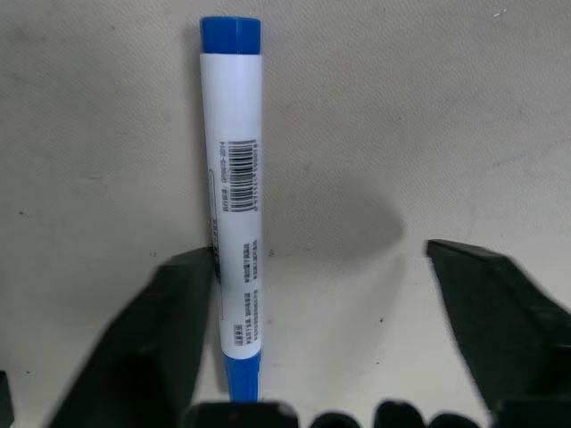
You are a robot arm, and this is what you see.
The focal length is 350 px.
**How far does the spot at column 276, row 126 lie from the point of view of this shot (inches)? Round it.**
Roughly 4 inches

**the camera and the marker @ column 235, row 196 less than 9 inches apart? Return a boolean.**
True

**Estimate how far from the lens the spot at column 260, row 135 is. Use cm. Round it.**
Roughly 9 centimetres

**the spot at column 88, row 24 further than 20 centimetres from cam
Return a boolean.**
False

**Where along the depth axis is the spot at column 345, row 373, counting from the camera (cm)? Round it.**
Roughly 15 centimetres

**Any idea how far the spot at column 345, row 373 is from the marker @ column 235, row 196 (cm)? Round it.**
Roughly 10 centimetres

